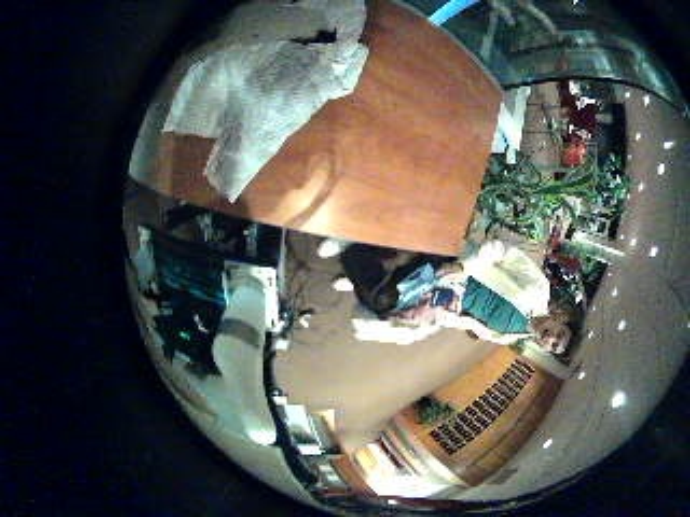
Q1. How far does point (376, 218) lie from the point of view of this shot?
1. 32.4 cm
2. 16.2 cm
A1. 1

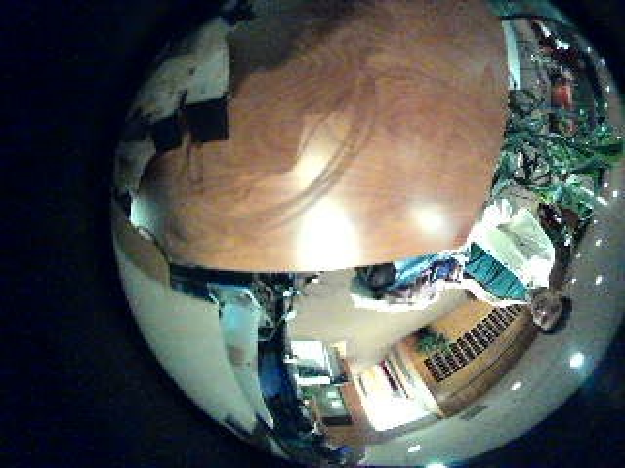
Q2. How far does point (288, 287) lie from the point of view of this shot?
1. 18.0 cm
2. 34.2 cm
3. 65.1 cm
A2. 3

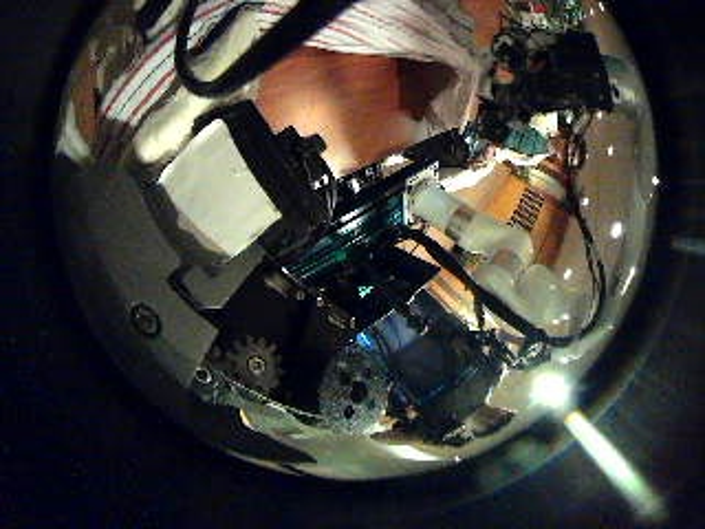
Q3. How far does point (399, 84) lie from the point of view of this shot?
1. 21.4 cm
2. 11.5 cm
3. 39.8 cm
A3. 1

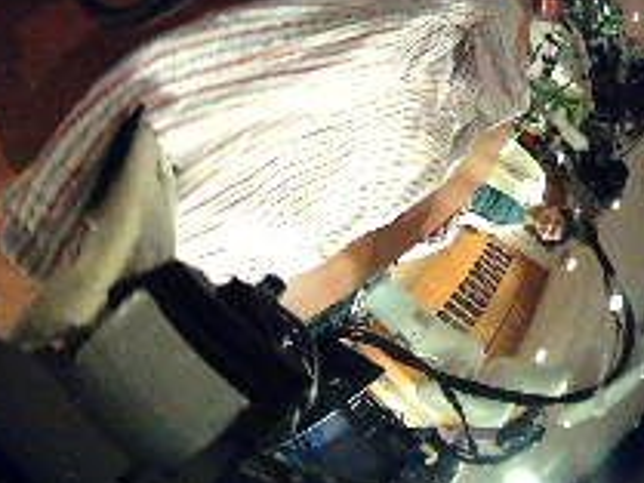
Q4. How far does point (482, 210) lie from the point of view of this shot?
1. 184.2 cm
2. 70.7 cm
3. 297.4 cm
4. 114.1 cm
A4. 4

